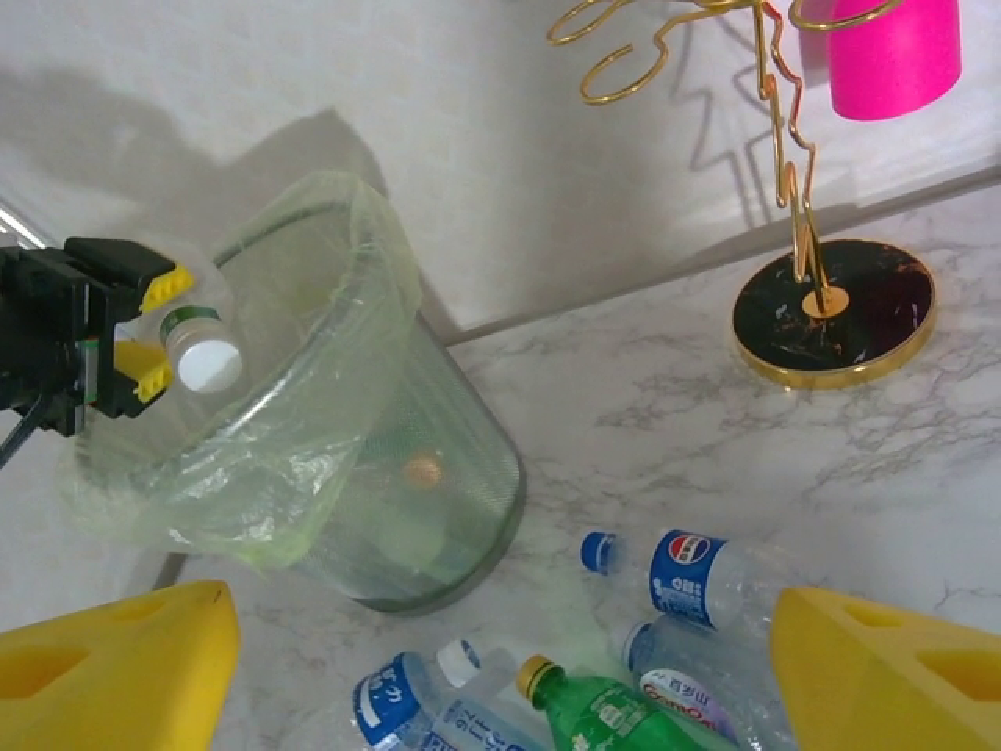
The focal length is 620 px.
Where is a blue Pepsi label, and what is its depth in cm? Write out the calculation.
Pixel: (682, 556)
Opposite edges: (679, 615), (690, 534)
Span in the image = sqrt((690 - 679)**2 + (615 - 534)**2) = 82 px
Actual span ~ 5.2 cm
Distance = focal length * actual span / span in the image = 620 * 5.2 / 82 = 39.3 cm
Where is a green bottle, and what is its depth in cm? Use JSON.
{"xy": [596, 712], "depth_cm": 36.5}
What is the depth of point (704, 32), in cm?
49.3
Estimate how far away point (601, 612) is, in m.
0.468
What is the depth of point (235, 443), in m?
0.343
